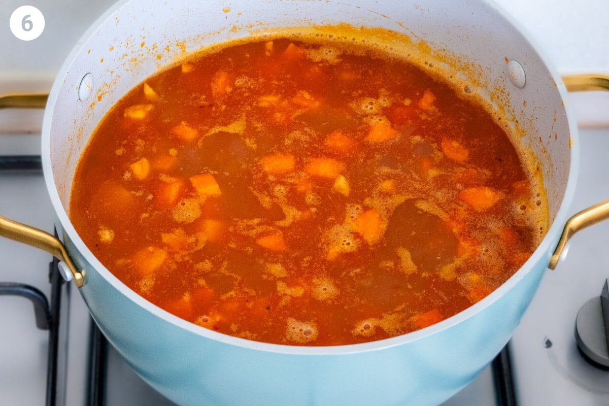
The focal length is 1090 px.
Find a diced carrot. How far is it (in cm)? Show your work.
Position in the image: (480, 197)
Endpoints: (459, 196), (500, 198)
Size in pixels = √((500 - 459)² + (198 - 196)²) = 41 px
Physical size ≈ 2.0 cm
Distance from the camera = focal length · physical size / size in pixels = 1090 · 2.0 / 41 = 53.2 cm
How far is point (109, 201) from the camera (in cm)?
50.9
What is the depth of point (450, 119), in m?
0.547
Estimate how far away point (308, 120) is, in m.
0.545
